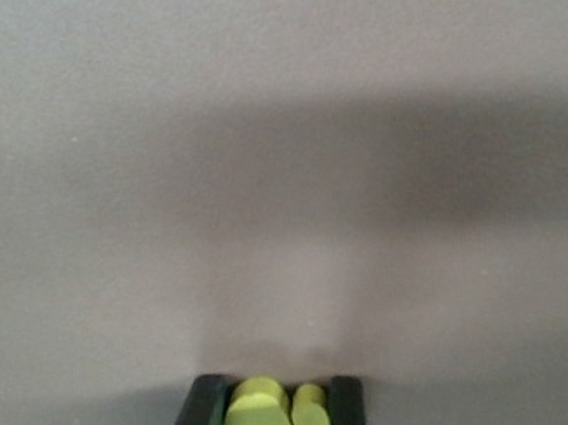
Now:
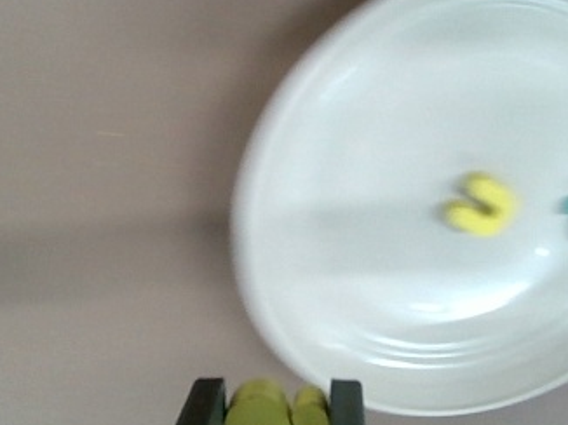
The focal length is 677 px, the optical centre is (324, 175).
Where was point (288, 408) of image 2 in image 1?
moved
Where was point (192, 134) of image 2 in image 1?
out of view
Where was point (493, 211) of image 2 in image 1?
out of view
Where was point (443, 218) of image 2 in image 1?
out of view
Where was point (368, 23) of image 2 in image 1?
out of view
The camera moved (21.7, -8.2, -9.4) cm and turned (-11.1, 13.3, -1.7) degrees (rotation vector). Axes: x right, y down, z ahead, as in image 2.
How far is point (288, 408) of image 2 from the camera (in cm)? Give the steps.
Match in image 1: it moved, so can't triangulate
Depth ≈ 15.1 cm
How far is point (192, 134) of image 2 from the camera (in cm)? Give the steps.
Match in image 1: out of view, so can't triangulate
Depth ≈ 24.6 cm
